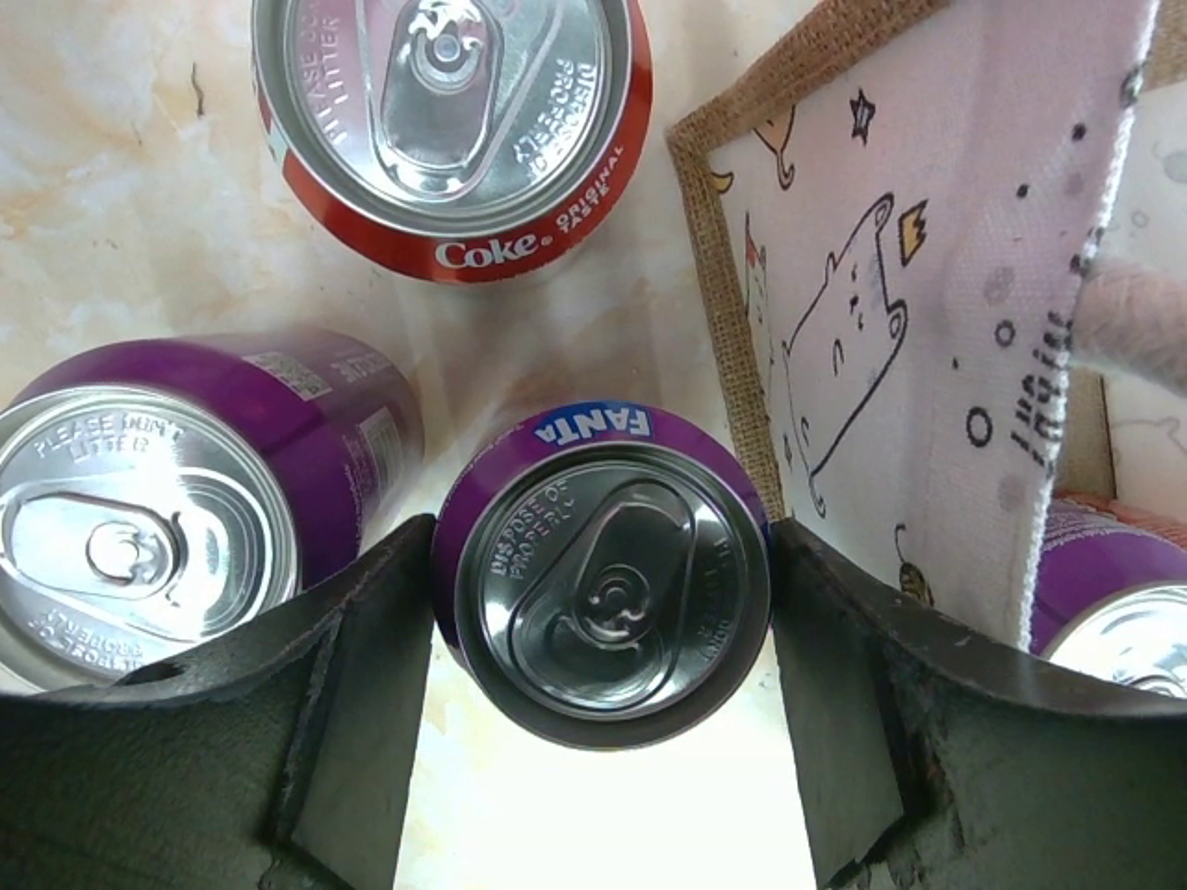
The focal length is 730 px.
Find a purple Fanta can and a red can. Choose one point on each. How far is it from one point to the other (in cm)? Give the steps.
Purple Fanta can: at (603, 575), depth ≈ 12.1 cm
Red can: at (459, 138), depth ≈ 10.7 cm
Offset across the image ≈ 7.1 cm
Depth offset = 12.1 - 10.7 = 1.4 cm
Distance = √(offset across the image² + depth offset²) = √(7.1² + 1.4²) = 7.2 cm
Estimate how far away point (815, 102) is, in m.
0.145
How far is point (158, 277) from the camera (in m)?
0.212
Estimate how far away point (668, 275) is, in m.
0.227
